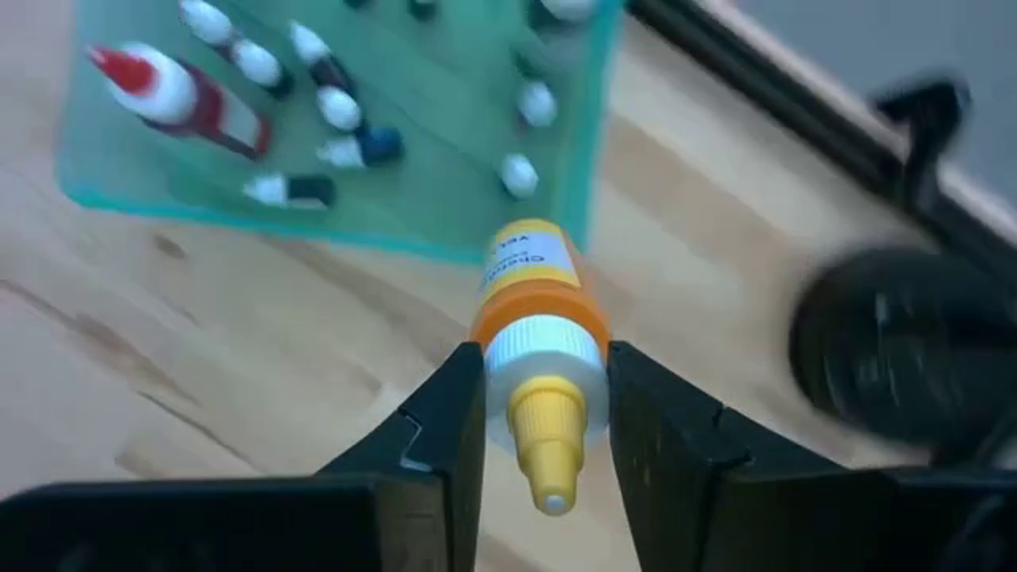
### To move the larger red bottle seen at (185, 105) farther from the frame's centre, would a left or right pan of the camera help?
right

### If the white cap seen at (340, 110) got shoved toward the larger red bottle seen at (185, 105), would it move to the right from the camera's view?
no

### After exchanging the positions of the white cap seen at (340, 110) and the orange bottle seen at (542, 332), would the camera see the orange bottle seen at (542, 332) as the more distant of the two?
yes

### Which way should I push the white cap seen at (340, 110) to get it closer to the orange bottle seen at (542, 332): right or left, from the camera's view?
right

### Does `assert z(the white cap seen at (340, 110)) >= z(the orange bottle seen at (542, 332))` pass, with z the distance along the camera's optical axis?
yes

